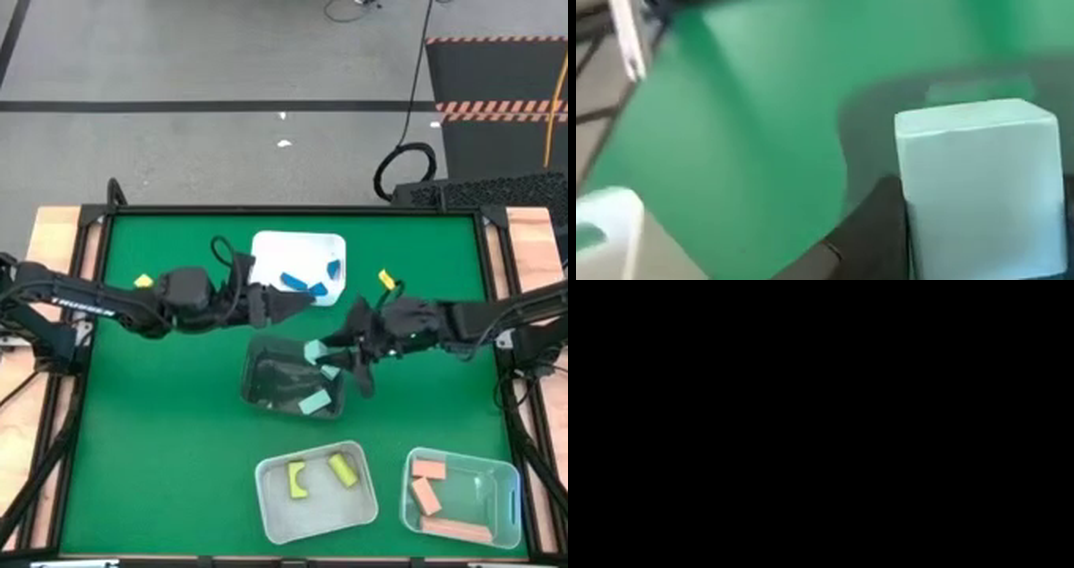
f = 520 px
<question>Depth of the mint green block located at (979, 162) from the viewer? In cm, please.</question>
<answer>9 centimeters</answer>
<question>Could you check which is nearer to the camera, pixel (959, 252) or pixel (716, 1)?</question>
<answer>pixel (959, 252)</answer>
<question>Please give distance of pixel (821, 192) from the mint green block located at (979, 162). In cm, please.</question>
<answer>26 centimeters</answer>
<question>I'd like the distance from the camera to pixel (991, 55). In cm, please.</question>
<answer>36 centimeters</answer>
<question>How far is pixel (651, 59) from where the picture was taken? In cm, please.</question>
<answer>57 centimeters</answer>
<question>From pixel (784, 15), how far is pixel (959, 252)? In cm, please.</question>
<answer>45 centimeters</answer>
